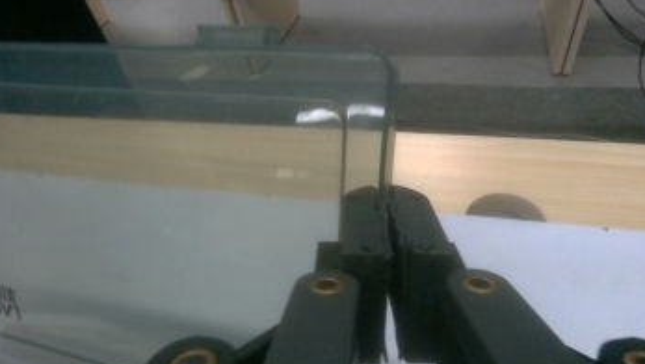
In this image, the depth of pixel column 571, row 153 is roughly 281 millimeters.
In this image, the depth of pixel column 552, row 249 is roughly 207 millimeters.
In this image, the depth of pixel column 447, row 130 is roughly 1314 millimeters.
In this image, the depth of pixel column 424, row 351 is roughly 77 millimeters.
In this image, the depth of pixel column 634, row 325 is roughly 173 millimeters.
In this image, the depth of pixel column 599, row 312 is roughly 180 millimeters.
